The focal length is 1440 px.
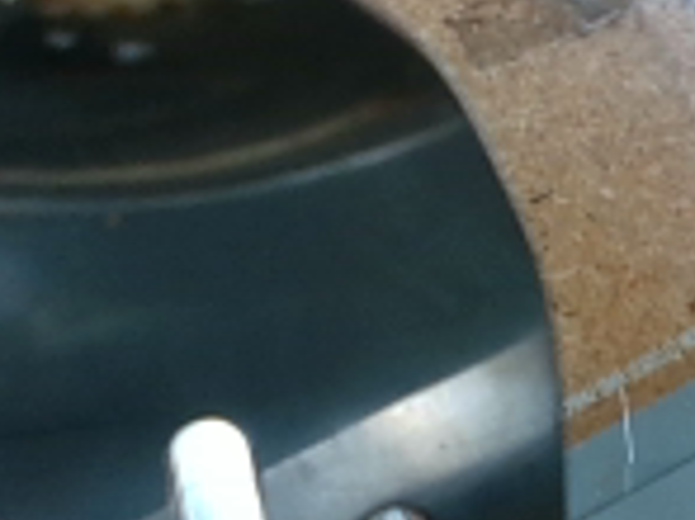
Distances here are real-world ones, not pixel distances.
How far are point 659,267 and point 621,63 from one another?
37 millimetres

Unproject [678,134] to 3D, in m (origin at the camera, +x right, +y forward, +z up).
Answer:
(0.060, 0.258, 0.023)

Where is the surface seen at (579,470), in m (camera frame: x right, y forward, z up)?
(0.032, 0.198, -0.029)

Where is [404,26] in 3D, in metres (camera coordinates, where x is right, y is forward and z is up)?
(0.010, 0.258, 0.041)

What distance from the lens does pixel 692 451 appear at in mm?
195

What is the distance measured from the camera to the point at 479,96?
0.26m

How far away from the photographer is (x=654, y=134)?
25.8 cm

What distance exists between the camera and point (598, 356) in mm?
263

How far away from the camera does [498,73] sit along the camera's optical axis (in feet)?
0.85

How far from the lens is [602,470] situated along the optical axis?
0.20 m

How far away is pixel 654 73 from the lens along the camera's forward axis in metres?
0.26

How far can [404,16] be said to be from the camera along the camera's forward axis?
0.847ft

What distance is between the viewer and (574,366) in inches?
10.35
